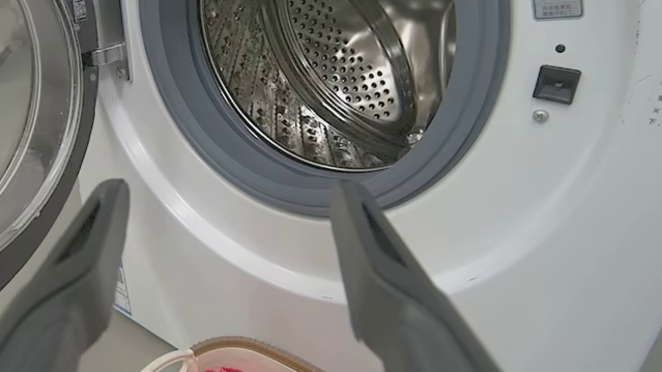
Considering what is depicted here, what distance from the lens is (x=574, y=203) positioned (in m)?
0.359

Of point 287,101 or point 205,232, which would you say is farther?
point 287,101

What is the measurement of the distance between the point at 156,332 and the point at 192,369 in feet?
0.576

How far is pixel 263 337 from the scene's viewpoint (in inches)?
22.21

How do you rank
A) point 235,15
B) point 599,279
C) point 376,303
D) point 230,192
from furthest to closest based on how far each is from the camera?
point 235,15, point 230,192, point 599,279, point 376,303

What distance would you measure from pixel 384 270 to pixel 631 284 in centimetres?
33.2

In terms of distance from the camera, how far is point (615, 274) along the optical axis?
366 mm

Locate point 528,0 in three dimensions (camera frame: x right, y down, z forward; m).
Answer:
(0.118, -0.113, 0.334)

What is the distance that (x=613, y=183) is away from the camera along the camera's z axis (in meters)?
0.343

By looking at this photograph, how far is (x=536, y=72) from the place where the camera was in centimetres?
35.1

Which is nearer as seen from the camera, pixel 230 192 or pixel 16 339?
pixel 16 339

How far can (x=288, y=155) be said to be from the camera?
0.568 metres

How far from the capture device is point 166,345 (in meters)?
0.707

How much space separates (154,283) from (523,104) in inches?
18.61

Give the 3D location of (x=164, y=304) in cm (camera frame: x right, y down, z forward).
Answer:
(-21.5, 15.5, 64.1)

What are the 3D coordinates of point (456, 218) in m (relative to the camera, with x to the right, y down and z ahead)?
(0.092, 0.024, 0.421)

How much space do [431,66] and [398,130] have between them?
103 mm

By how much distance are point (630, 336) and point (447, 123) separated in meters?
0.179

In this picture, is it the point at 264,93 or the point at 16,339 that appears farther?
the point at 264,93

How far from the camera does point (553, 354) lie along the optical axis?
41.1cm

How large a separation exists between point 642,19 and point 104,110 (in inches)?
18.92

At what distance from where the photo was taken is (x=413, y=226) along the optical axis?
442 millimetres

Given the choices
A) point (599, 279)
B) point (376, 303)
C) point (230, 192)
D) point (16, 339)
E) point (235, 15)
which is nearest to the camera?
point (16, 339)
